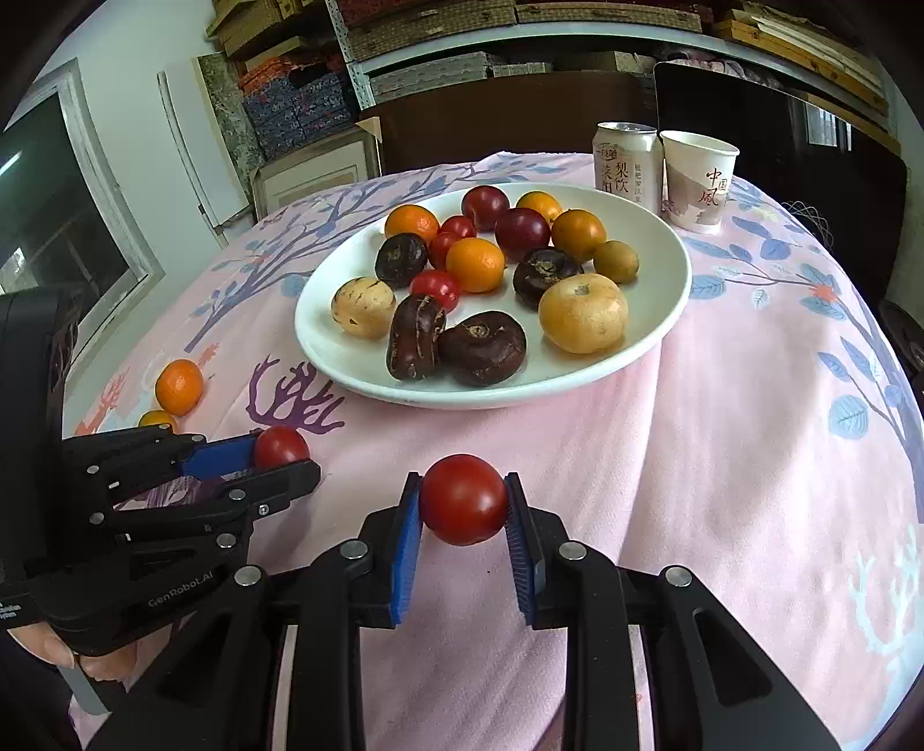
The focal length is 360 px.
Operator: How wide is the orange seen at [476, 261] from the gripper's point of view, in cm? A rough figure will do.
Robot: That'd be about 4 cm.
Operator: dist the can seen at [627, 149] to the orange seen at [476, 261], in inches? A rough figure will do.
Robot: Close to 7 in.
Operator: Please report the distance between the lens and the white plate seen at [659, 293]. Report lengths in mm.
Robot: Depth: 166 mm.
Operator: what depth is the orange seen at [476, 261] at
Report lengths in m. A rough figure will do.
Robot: About 0.20 m.
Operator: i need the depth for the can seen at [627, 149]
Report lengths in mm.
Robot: Looks like 214 mm.
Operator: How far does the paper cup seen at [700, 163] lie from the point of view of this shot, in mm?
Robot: Around 186 mm.
